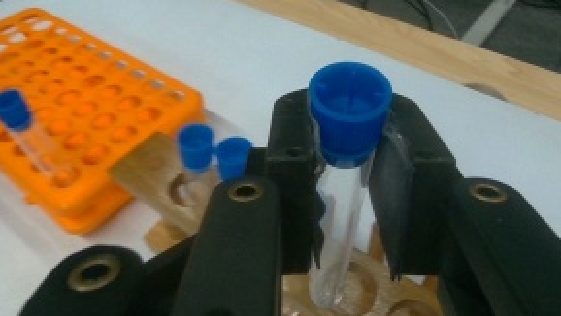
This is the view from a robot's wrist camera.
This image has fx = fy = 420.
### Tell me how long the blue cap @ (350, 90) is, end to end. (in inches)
Roughly 0.8 in.

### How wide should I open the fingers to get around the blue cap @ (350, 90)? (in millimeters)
Roughly 13 mm.

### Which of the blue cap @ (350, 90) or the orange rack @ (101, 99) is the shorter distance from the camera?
The blue cap.

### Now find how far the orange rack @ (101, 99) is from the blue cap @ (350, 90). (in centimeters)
Roughly 28.5 cm.

